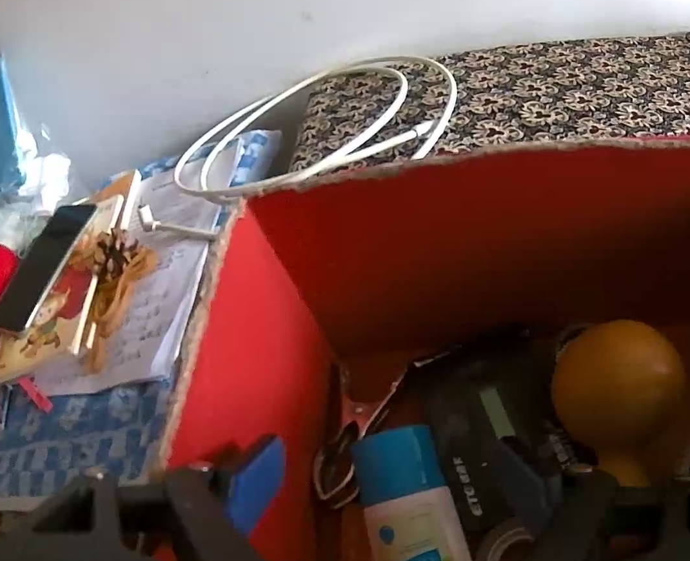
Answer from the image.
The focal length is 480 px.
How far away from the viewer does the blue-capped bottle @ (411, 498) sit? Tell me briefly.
The depth is 181 mm.

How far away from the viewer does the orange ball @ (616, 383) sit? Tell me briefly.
The depth is 149 mm.

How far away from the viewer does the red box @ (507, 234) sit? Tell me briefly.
The depth is 186 mm.

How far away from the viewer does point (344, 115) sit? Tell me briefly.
The depth is 452 mm.

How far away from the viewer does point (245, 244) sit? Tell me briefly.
The depth is 180 mm.

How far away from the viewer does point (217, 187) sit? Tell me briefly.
The depth is 448 mm.

